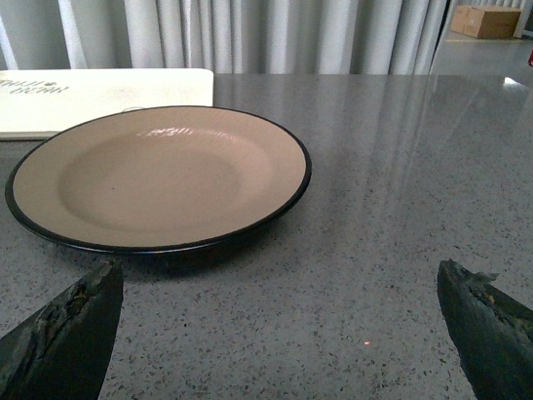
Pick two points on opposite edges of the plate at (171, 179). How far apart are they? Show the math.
Physical size ~ 21.1 cm
Edge pixels: (6, 190), (309, 169)
Size in the image = sqrt((309 - 6)**2 + (190 - 169)**2) = 304 px
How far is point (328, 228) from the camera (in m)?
0.307
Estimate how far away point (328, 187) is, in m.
0.362
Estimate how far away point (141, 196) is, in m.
0.320
